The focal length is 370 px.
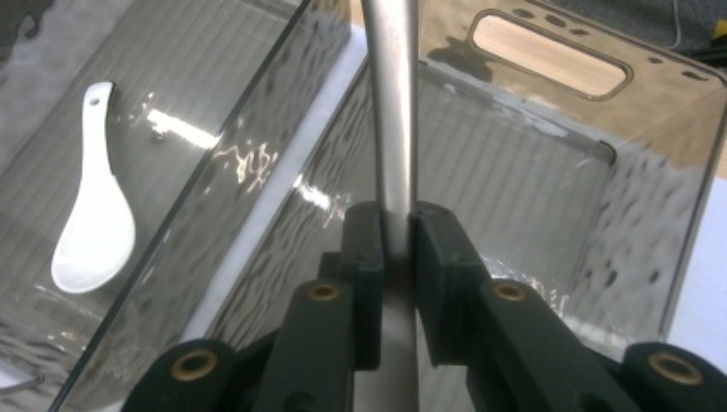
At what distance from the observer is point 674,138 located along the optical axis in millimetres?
187

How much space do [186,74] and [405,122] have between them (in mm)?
215

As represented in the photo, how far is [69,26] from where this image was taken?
227 mm

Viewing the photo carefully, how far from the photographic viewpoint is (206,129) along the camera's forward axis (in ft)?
0.771

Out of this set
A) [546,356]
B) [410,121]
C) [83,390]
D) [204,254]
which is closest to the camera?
[546,356]

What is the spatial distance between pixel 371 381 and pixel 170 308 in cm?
12.8

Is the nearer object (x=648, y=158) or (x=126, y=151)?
(x=648, y=158)

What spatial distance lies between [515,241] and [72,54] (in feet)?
0.987

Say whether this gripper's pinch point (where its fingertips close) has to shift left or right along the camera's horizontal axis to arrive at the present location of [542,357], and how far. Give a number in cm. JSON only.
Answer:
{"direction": "right", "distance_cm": 1.6}

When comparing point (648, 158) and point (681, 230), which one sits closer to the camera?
point (681, 230)

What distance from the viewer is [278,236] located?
0.153 metres

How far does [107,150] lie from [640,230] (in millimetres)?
290

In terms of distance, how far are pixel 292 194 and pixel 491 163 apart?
0.141 m

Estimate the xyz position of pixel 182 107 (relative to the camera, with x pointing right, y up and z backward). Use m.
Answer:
(-0.116, 0.063, -0.239)

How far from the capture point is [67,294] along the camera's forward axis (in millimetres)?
210

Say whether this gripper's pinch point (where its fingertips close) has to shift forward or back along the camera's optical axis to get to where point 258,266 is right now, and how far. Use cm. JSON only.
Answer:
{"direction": "forward", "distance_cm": 3.3}

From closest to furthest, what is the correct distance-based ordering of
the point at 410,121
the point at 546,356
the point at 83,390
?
the point at 546,356 → the point at 410,121 → the point at 83,390

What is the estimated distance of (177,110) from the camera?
9.38 inches

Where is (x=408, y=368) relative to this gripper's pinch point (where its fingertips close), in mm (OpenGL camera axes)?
(2, -33, 21)

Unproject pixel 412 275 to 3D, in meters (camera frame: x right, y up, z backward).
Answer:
(0.012, -0.017, -0.090)

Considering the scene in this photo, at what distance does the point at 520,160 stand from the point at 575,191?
3.8cm

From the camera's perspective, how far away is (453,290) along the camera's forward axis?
0.071 metres

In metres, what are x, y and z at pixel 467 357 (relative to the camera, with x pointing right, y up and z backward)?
(0.020, -0.030, -0.073)

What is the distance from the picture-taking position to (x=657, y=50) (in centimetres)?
17.0

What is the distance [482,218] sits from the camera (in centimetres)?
22.7

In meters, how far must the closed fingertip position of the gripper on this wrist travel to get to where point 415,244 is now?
0.024

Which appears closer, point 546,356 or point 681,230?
point 546,356
